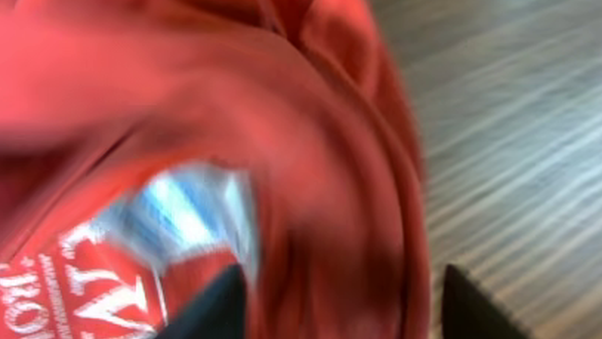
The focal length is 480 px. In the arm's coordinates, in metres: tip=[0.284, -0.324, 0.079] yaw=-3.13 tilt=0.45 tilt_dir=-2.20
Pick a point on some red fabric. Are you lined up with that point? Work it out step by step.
Red fabric: at (124, 27)
Going straight down, the gripper lands at: (283, 192)
Offset right in the image ≈ -0.050 m
Offset up in the image ≈ 0.057 m
Image right, in the arm's axes = (cos(yaw), sin(yaw)) = (cos(-3.13), sin(-3.13)) = (-1.000, -0.012)
Image up, in the arm's axes = (-sin(yaw), cos(yaw)) = (0.012, -1.000)
Move = offset right × image right + offset up × image up = -0.050 × (-1.000, -0.012) + 0.057 × (0.012, -1.000) = (0.051, -0.056) m
Target = tip + move = (0.284, -0.324) + (0.051, -0.056) = (0.335, -0.380) m
Length of the move = √(0.051² + (-0.056)²) = 0.076 m
Lined up (within 0.02 m)? 0.076 ≥ 0.02, so no
